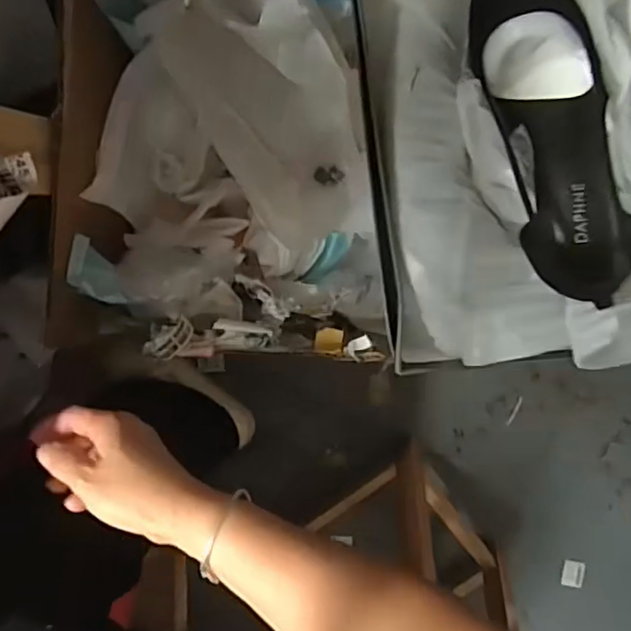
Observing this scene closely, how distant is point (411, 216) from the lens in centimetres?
37.9

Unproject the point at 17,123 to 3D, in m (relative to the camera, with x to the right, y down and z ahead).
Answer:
(-0.246, -0.159, 0.491)

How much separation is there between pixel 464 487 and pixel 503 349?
0.691 metres

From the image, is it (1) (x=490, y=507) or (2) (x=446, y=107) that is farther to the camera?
(1) (x=490, y=507)

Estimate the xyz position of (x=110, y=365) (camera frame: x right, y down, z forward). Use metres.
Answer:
(-0.315, 0.076, 0.928)

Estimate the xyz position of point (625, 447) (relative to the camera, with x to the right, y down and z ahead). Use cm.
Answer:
(50.9, 21.6, 93.7)

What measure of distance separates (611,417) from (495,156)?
2.322 ft

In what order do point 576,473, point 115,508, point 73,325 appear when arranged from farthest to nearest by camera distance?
point 576,473 > point 73,325 > point 115,508

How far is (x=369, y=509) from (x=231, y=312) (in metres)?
0.446

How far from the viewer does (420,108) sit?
1.210 ft

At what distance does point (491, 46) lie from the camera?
0.363m

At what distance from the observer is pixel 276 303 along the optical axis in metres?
0.582

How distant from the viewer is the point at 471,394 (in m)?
0.957

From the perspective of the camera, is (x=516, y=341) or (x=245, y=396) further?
(x=245, y=396)

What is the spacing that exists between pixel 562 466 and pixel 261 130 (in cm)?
74.3

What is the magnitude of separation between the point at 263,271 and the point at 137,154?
0.594 feet

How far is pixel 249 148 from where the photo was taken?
57.4cm

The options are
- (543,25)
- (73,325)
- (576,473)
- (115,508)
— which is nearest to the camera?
(543,25)

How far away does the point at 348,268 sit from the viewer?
2.247ft

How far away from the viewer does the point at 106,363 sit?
924 millimetres

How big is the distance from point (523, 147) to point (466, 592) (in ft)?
2.588

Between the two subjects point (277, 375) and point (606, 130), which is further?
point (277, 375)

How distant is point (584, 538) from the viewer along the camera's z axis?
975 millimetres
